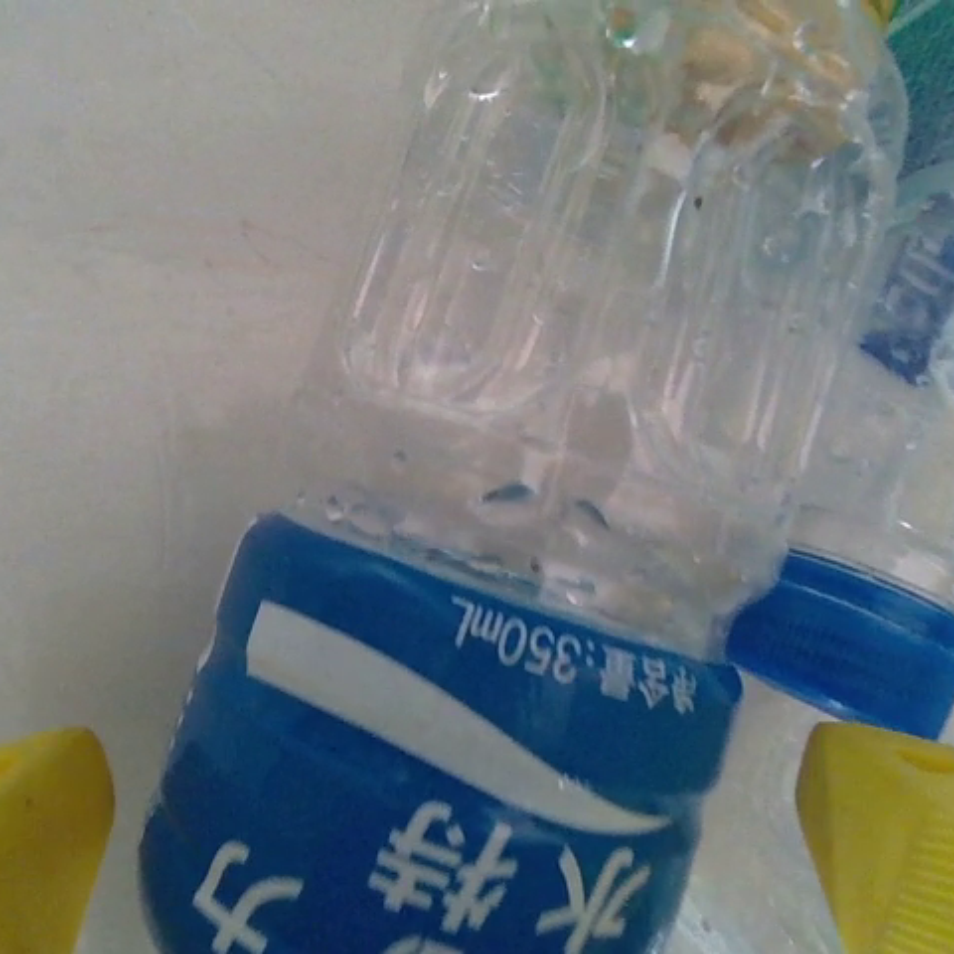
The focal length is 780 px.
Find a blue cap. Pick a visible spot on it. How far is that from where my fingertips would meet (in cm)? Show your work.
Where the fingertips would meet: pixel (453, 766), depth: about 9.4 cm
Blue cap: pixel (839, 636), depth: about 10.3 cm
Ahead = object depth - fingertip depth = 10.3 - 9.4 = 0.9 cm
Right of the fingertips: about 5.2 cm
Down from the fingertips: about -1.3 cm
Straight-line distance = sqrt(ahead^2 + right^2 + down^2) = sqrt(0.9^2 + 5.2^2 + (-1.3)^2) = 5.4 cm
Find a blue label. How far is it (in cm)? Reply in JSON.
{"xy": [428, 764], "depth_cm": 6.8}
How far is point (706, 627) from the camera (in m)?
0.078
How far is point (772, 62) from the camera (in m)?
0.077
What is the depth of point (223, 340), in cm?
12.2
